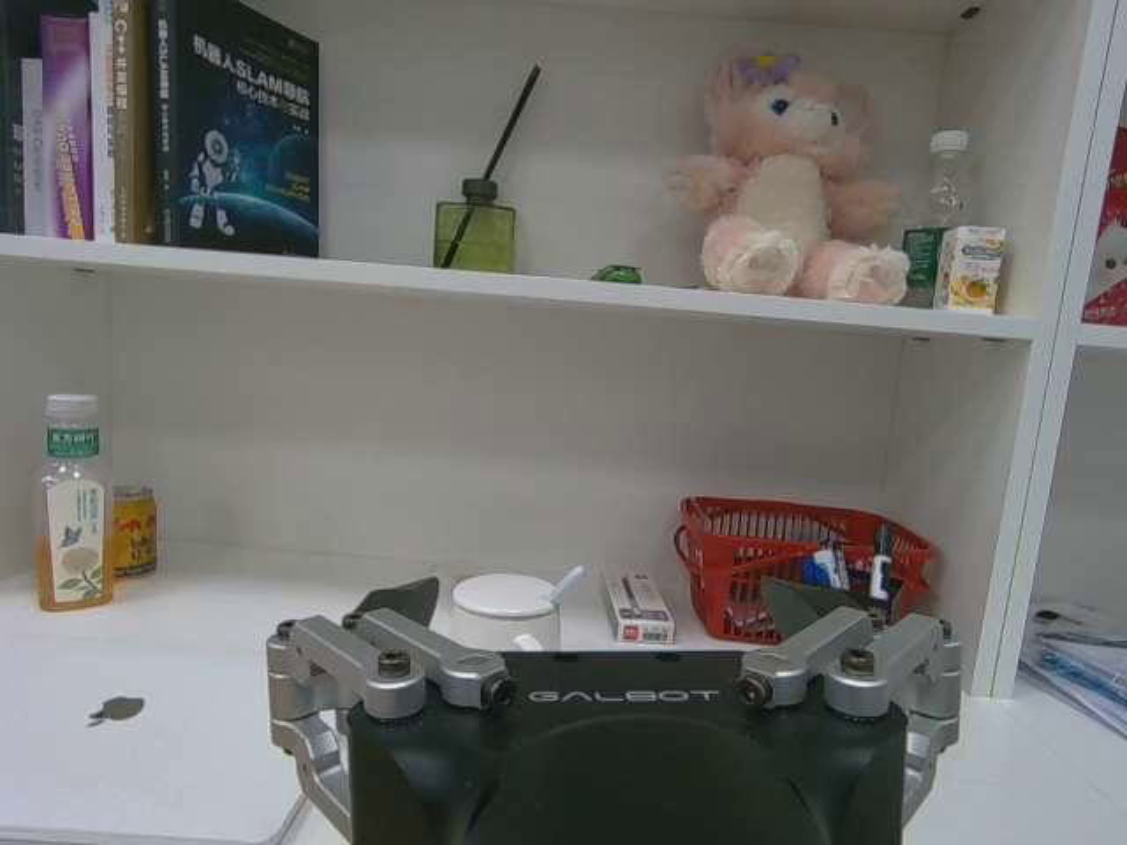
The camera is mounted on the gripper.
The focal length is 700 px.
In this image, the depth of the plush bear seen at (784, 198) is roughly 68.5 centimeters.
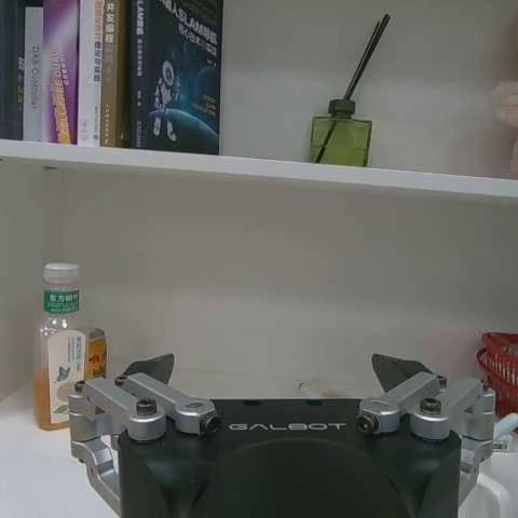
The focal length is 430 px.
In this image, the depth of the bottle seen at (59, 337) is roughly 50.5 centimeters.
